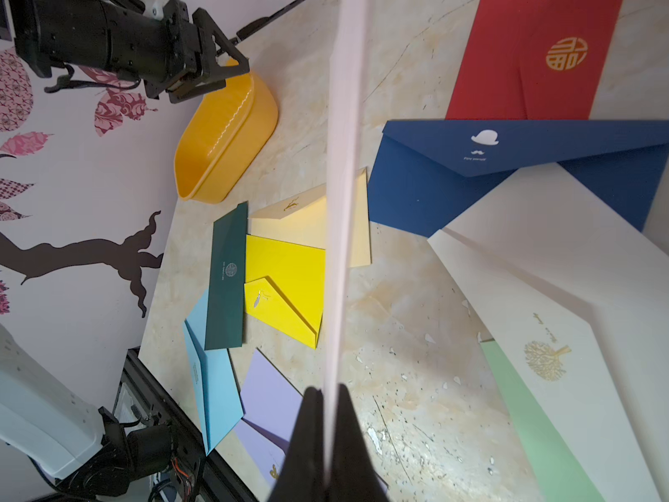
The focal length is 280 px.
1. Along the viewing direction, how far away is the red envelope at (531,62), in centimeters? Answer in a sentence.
The camera sees the red envelope at (531,62) at a depth of 25.1 cm.
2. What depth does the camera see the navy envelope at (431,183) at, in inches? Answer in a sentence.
The distance from the camera to the navy envelope at (431,183) is 11.3 in.
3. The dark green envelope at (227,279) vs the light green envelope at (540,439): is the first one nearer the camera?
No.
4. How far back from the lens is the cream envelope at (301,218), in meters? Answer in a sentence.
The estimated depth of the cream envelope at (301,218) from the camera is 0.395 m.
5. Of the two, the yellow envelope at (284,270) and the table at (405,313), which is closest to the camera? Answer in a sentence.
Of the table at (405,313) and the yellow envelope at (284,270), the one nearer the lens is the table.
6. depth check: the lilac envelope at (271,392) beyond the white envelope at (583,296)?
Yes.
